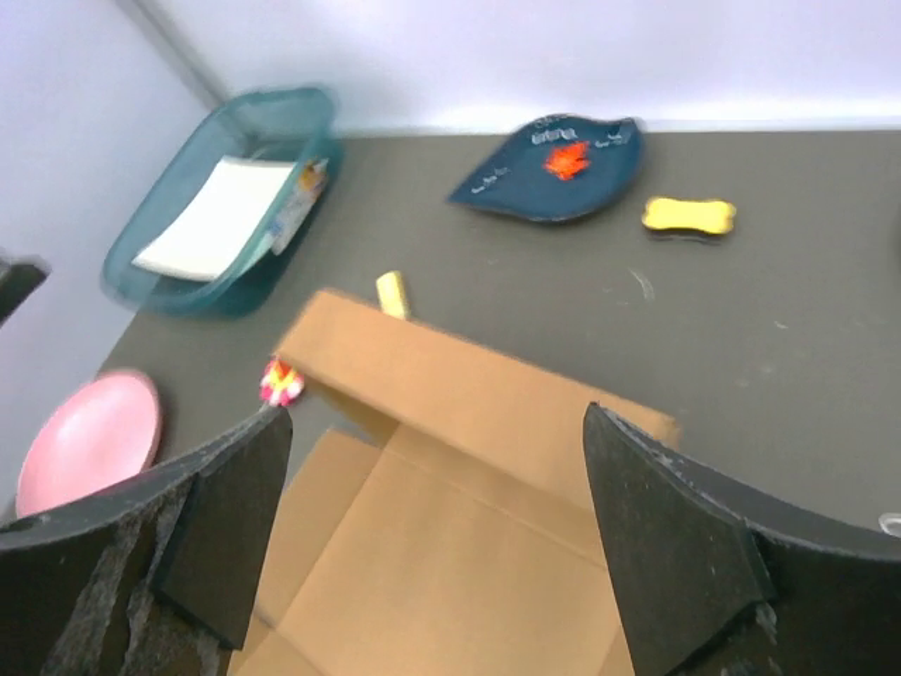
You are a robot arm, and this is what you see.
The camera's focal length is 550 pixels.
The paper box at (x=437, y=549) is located 0.347 meters from the end effector's fingertips.
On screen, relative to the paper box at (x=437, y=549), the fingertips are higher.
